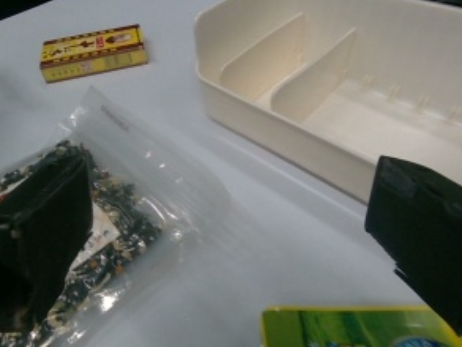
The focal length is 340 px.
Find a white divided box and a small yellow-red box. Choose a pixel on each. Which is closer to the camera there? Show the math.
White divided box: at (352, 74), depth ≈ 33.1 cm
Small yellow-red box: at (98, 51), depth ≈ 39.3 cm
Depths: 33.1 < 39.3
Closer to the camera: white divided box
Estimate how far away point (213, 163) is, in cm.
29.2
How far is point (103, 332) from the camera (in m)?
0.207
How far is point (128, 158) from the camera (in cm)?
30.2
